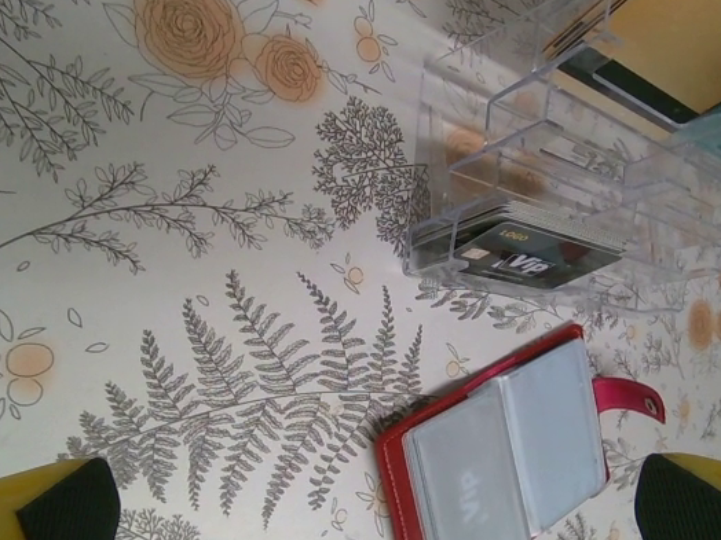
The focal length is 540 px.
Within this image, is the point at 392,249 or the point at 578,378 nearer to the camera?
the point at 392,249

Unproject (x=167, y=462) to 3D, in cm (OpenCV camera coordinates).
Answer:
(-6.9, 6.9, 19.0)

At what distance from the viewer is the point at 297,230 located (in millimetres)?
222

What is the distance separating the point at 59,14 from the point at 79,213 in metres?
0.065

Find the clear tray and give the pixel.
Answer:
[471,147]

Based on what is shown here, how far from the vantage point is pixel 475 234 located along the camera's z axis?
22.4cm

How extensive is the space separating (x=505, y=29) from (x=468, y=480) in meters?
0.237

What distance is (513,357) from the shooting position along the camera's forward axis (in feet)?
0.937

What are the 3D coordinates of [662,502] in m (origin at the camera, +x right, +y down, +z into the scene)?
(0.049, 0.037, 0.084)

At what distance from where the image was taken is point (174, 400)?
0.192m

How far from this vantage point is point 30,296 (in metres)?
0.169

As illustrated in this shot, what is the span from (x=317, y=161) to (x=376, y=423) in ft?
0.389

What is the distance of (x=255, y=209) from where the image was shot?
0.694 feet

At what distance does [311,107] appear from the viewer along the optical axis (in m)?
0.226

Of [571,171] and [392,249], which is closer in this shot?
[392,249]

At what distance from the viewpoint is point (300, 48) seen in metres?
0.224

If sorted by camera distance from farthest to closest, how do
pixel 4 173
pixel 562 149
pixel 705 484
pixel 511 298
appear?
pixel 562 149, pixel 511 298, pixel 4 173, pixel 705 484

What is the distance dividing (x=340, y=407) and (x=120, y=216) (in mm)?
116
